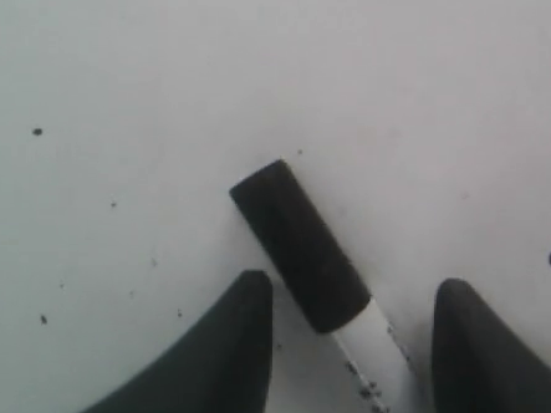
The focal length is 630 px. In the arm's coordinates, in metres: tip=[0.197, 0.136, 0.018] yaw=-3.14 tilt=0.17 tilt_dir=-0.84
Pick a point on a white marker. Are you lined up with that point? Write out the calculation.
White marker: at (370, 366)
Where the gripper would land: (353, 325)
Gap right in the picture ≈ 0.003 m
Gap up in the picture ≈ -0.008 m
Picture right, in the arm's axes = (cos(yaw), sin(yaw)) = (cos(-3.14), sin(-3.14)) = (-1.000, -0.002)
Picture up, in the arm's axes = (-sin(yaw), cos(yaw)) = (0.002, -1.000)
Move = gap right * picture right + gap up * picture up = 0.003 * (-1.000, -0.002) + (-0.008) * (0.002, -1.000) = (-0.003, 0.008) m
New position = tip + move = (0.197, 0.136) + (-0.003, 0.008) = (0.194, 0.144) m
Distance to move = sqrt((-0.003)^2 + 0.008^2) = 0.009 m
Lined up (within 0.02 m)? 0.009 < 0.02, so yes
